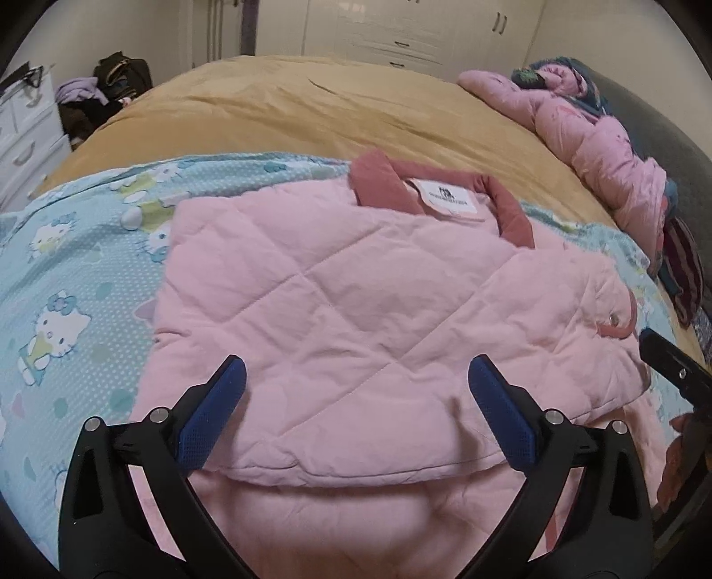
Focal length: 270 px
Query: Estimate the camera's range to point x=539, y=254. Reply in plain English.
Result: Roughly 19.6 cm.
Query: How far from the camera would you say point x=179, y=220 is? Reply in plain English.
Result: 17.0 cm, roughly.
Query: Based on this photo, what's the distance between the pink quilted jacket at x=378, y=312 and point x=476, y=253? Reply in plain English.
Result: Roughly 8.9 cm in a straight line.
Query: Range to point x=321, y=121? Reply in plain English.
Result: Roughly 42.7 cm.
